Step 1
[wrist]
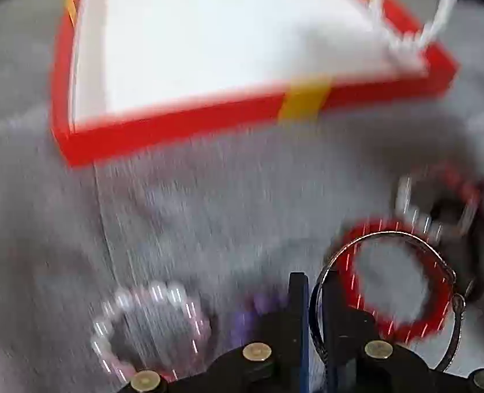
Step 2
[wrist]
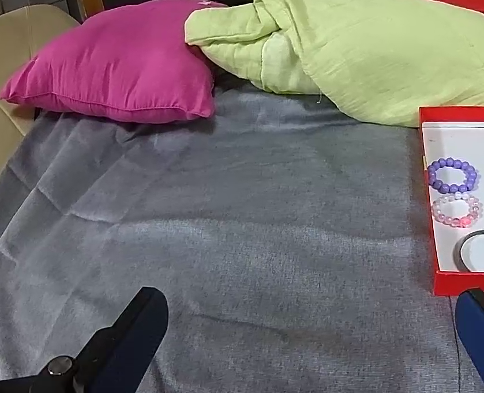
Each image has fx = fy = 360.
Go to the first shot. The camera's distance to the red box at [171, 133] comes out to 177 mm.
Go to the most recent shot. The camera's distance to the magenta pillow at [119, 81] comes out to 525 mm.
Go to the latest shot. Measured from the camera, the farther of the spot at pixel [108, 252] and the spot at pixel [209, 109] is the spot at pixel [209, 109].
